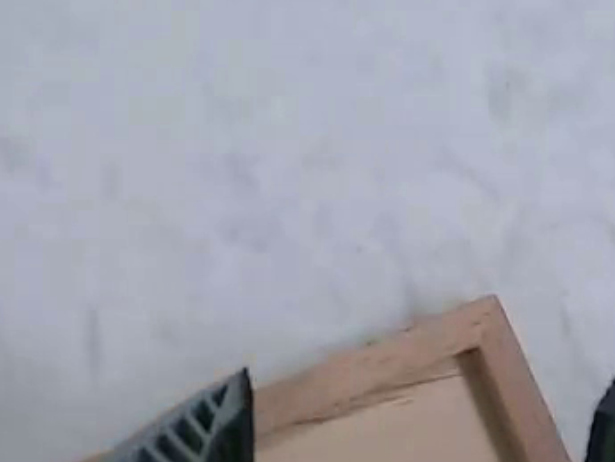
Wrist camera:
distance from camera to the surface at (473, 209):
20.1 cm
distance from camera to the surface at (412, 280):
19.4 cm
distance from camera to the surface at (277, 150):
19.9 cm
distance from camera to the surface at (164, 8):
20.5 cm
